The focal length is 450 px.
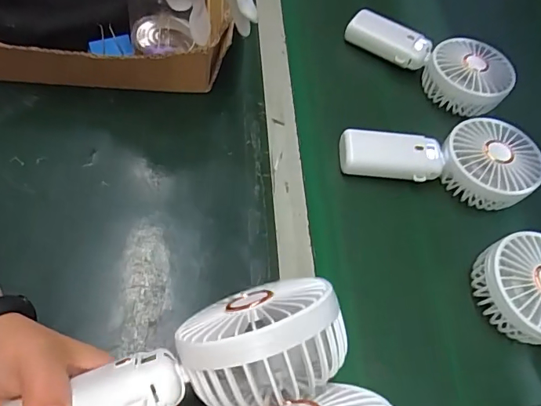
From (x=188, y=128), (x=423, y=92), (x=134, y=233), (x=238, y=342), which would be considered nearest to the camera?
(x=238, y=342)

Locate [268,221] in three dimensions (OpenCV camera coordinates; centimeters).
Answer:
(-0.3, 1.6, 39.2)

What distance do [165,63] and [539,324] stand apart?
36.9cm

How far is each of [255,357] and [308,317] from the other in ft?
0.100

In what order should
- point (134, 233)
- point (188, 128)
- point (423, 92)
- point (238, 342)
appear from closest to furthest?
1. point (238, 342)
2. point (134, 233)
3. point (188, 128)
4. point (423, 92)

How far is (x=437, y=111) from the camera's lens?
537mm

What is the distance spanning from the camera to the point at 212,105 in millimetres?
451

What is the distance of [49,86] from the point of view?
0.410 metres

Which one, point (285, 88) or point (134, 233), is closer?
point (134, 233)

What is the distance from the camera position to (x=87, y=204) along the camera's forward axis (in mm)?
363

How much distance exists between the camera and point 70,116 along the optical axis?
409 mm

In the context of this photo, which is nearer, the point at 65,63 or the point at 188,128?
the point at 65,63

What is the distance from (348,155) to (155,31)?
216 mm

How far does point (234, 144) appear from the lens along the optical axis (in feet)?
1.385

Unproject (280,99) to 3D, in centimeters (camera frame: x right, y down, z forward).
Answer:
(0.9, -10.4, 45.8)

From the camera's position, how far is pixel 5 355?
224 millimetres

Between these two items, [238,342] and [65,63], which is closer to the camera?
[238,342]

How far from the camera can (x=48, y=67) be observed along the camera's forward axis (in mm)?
384

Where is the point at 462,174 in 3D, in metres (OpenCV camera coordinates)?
(0.177, -0.027, 0.443)

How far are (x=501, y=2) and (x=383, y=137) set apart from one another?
1.865 feet

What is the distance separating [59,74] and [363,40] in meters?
0.333

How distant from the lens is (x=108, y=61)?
0.381 m

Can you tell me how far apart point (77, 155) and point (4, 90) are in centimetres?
10.0
